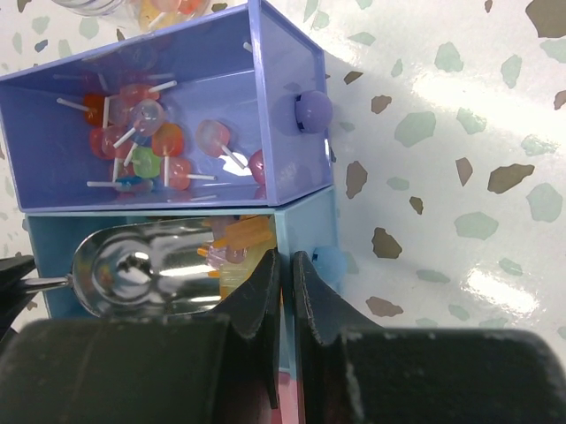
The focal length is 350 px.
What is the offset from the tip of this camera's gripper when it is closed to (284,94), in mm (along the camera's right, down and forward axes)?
(-1, -68, -8)

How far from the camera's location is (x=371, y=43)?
0.177m

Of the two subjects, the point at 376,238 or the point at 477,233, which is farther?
the point at 376,238

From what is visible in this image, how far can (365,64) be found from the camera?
18.0 cm

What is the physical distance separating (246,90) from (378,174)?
0.290ft

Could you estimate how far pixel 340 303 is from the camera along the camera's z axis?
8.9 cm

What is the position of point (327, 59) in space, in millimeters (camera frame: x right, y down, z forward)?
(20, -85, 187)

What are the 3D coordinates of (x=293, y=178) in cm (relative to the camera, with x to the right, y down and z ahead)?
(0.1, -1.6, 14.9)

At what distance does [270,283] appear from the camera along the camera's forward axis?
0.105 m

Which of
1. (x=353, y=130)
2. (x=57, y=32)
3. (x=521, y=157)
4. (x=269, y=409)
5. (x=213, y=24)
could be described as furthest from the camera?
(x=57, y=32)

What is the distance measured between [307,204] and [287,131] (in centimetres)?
3.3

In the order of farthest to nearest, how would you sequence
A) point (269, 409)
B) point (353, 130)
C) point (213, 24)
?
point (353, 130) → point (213, 24) → point (269, 409)

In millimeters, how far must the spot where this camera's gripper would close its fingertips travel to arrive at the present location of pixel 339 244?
64

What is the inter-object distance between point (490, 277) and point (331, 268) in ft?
0.281

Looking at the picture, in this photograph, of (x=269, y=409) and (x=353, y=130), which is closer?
(x=269, y=409)

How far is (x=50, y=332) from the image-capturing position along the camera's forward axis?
3.3 cm

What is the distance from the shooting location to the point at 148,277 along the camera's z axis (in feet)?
0.711

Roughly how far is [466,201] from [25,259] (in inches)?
9.99

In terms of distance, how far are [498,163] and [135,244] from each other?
0.208 metres

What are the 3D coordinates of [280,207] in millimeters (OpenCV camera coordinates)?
(-4, -4, 138)

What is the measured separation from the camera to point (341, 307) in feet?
0.284

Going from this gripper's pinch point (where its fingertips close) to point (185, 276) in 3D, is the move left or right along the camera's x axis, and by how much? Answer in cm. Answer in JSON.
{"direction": "left", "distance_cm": 6.4}

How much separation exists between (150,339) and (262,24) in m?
0.123

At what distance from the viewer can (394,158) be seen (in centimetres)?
18.4

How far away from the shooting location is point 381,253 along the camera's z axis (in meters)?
0.198

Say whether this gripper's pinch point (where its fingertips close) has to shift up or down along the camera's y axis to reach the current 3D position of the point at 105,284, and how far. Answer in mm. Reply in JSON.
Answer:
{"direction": "down", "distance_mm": 23}

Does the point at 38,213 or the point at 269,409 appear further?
the point at 38,213
